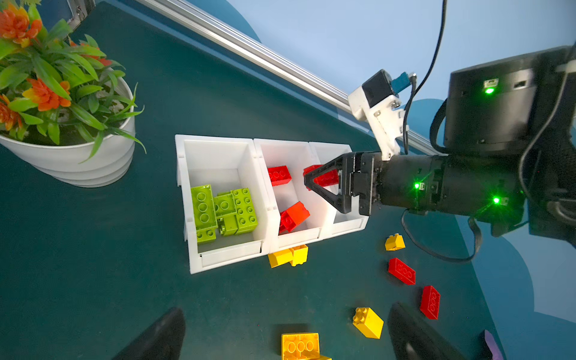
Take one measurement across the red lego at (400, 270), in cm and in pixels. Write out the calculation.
Real size ≈ 7.9 cm
Edge pixels: (389, 262), (415, 281)
Size in pixels = √((415 - 389)² + (281 - 262)²) = 32 px
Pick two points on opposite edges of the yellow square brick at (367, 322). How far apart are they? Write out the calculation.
Real size ≈ 4.1 cm
Edge pixels: (360, 331), (376, 314)
Size in pixels = √((376 - 360)² + (331 - 314)²) = 23 px
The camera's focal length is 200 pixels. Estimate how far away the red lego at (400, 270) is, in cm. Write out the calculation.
Depth = focal length · real size / size in pixels = 200 · 7.9 / 32 = 49.4 cm
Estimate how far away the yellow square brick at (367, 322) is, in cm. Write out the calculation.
Depth = focal length · real size / size in pixels = 200 · 4.1 / 23 = 35.7 cm
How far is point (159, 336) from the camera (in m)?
0.074
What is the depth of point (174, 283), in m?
0.284
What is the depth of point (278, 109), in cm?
52.2
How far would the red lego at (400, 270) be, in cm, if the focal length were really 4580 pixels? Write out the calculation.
Depth = focal length · real size / size in pixels = 4580 · 7.9 / 32 = 1130.7 cm
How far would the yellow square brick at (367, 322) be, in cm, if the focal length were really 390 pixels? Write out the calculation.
Depth = focal length · real size / size in pixels = 390 · 4.1 / 23 = 69.5 cm
